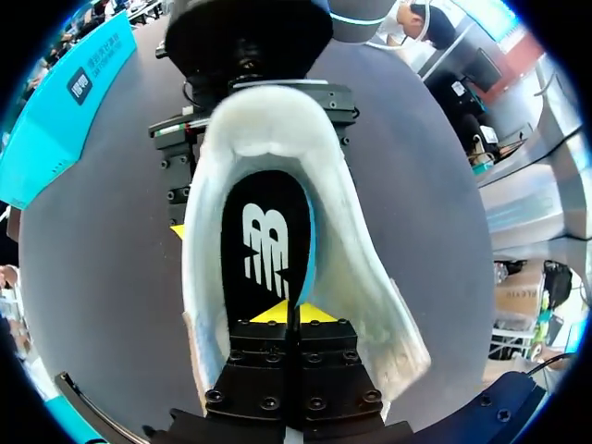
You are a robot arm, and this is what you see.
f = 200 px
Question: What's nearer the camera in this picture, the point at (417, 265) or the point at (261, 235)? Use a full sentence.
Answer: Out of the point at (417, 265) and the point at (261, 235), closest to the camera is the point at (261, 235).

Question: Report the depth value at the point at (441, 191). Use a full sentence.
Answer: The distance from the camera to the point at (441, 191) is 21.2 cm.

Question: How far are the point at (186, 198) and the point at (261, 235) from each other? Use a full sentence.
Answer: A string stretched from the point at (186, 198) to the point at (261, 235) would measure 5.3 cm.

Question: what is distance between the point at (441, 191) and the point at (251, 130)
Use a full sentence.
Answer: Measured in 3D, the distance from the point at (441, 191) to the point at (251, 130) is 26.4 cm.

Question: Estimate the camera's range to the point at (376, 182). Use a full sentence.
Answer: The distance between the lens and the point at (376, 182) is 19.1 cm.

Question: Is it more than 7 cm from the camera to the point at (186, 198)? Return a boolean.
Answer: true

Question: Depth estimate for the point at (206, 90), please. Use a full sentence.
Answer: The point at (206, 90) has a depth from the camera of 9.0 cm.

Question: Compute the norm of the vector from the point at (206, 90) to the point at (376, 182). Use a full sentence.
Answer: Between the point at (206, 90) and the point at (376, 182), the distance is 17.6 cm.

